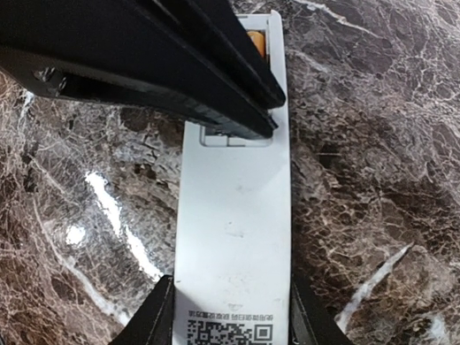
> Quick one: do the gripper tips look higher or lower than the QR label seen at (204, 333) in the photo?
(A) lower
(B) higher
(B) higher
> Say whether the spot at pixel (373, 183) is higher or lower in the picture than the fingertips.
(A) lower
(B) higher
(B) higher
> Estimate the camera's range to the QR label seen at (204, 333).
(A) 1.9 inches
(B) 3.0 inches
(B) 3.0 inches
